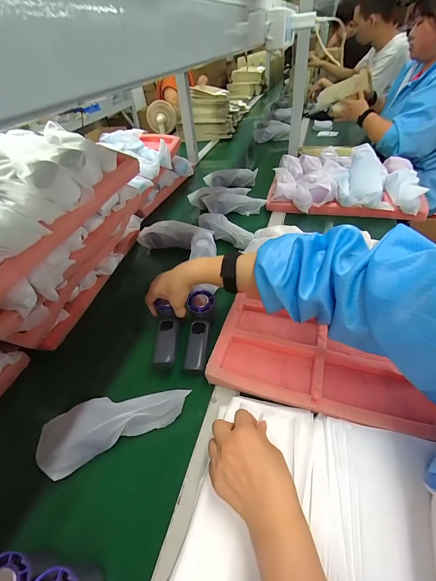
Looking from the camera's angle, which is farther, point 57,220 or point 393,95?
point 393,95

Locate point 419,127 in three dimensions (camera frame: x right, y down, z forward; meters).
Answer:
(0.733, -0.590, 0.994)

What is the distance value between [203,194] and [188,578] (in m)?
0.849

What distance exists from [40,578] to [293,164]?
1.074 metres

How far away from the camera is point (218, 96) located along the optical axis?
4.891 feet

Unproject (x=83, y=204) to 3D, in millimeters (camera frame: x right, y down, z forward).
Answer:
(-244, -156, 498)

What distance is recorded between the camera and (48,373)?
2.157ft

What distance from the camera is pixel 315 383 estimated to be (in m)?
0.410

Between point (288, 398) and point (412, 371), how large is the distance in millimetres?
160

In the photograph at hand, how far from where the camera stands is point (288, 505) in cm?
26.2

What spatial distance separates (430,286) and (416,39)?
4.416ft

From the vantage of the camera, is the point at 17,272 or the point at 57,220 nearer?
the point at 17,272

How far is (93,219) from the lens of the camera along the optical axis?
57.5cm

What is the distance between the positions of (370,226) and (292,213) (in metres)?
0.225

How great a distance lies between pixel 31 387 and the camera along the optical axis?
633 mm

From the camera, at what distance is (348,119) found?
1.301m

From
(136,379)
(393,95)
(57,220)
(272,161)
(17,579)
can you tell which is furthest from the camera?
(272,161)

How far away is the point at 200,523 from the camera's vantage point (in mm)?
307

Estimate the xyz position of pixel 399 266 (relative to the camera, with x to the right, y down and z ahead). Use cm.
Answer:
(18.4, -2.4, 27.7)

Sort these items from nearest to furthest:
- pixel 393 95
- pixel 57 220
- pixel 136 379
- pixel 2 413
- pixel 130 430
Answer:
pixel 130 430 → pixel 57 220 → pixel 2 413 → pixel 136 379 → pixel 393 95

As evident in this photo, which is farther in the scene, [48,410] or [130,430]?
[48,410]

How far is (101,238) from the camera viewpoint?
59.3 centimetres

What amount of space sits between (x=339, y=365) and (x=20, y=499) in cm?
65.6
